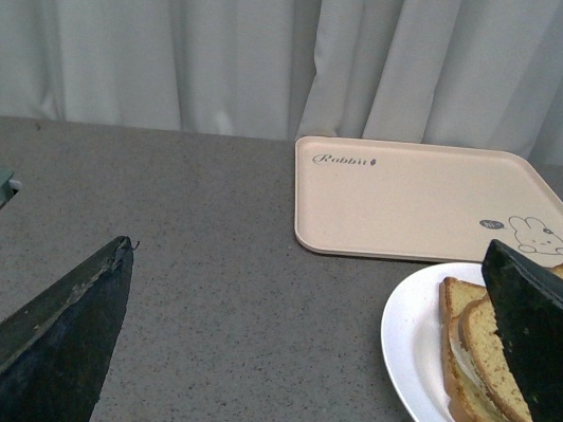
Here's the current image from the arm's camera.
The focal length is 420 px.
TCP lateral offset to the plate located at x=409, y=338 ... right by 12.0 cm
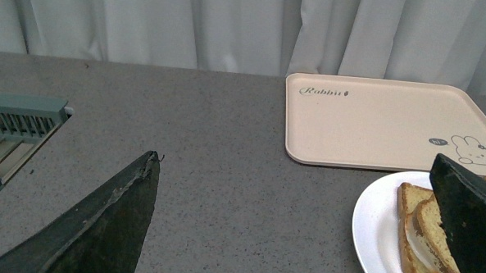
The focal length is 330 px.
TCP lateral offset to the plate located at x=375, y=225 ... right by 12.6 cm
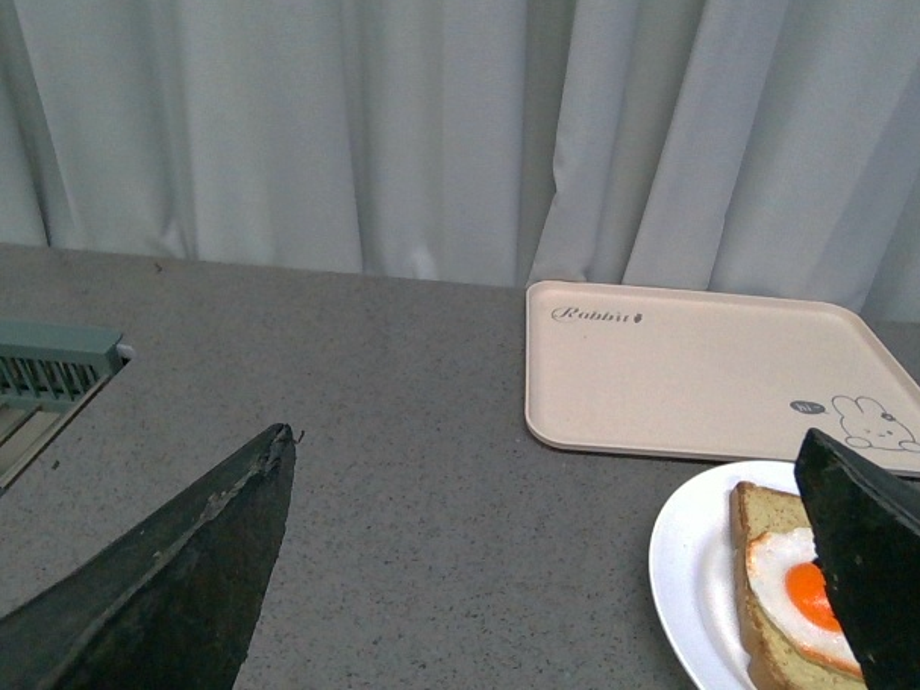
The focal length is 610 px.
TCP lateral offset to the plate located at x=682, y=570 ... right by 11.5 cm
